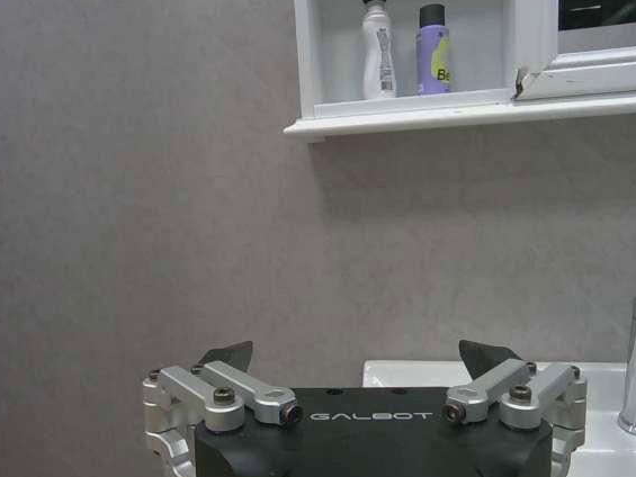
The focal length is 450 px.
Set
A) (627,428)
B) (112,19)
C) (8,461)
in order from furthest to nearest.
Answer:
(8,461) > (112,19) > (627,428)

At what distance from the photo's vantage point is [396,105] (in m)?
0.566

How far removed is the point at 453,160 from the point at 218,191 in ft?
1.254

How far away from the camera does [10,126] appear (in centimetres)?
82.2

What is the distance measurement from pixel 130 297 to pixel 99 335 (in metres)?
0.108

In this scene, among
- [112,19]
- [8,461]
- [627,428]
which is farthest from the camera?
[8,461]

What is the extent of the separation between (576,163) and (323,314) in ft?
1.474

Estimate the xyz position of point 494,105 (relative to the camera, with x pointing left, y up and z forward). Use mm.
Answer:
(-217, 164, 534)

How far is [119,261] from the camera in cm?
81.2

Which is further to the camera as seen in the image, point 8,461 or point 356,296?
point 8,461

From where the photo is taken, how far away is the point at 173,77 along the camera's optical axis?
2.424 feet

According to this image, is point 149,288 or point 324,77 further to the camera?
point 149,288

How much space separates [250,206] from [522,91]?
437 mm

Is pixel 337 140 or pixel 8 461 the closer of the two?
pixel 337 140

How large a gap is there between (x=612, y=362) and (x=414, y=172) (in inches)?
16.54

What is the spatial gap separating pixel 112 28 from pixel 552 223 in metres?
0.774

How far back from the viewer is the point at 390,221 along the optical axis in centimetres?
69.0

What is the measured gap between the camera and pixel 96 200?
0.805m

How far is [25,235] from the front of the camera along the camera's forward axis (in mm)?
851

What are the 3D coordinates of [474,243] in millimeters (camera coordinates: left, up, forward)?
(-240, -8, 668)

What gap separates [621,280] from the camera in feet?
2.064

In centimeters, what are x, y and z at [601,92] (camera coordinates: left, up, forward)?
(-33.6, 17.3, 50.8)

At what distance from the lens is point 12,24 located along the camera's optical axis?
0.790m
